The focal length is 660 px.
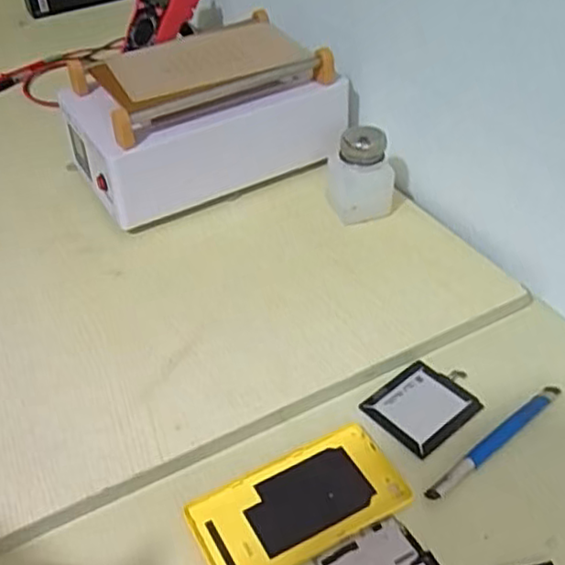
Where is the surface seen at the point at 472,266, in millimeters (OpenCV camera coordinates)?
(164, -13, 581)

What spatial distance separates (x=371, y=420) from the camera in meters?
0.478

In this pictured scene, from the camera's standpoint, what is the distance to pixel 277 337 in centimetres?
52.9

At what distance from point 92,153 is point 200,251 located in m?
0.140

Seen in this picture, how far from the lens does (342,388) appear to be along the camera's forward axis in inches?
19.45

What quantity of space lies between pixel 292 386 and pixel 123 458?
132 millimetres

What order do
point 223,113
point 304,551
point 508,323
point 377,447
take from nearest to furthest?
point 304,551
point 377,447
point 508,323
point 223,113

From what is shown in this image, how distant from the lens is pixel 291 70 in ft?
2.084

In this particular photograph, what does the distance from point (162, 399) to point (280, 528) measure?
0.420 ft

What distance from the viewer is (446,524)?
1.368 ft

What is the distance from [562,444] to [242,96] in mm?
404

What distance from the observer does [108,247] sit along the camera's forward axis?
2.055 ft

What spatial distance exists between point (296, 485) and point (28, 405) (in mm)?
212

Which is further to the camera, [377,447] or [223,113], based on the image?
[223,113]

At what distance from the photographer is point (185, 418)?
46.4 cm

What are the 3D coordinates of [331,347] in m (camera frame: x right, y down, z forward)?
(0.038, 0.051, 0.516)

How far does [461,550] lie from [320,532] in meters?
0.086

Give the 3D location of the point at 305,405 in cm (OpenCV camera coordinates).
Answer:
(1.7, 9.1, 48.4)

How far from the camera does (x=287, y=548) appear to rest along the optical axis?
0.409 metres

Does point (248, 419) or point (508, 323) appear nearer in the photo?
point (248, 419)

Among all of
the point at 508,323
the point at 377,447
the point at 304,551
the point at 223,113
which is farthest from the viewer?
the point at 223,113

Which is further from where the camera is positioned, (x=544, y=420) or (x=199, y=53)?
(x=199, y=53)

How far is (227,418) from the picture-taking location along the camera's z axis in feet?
1.525
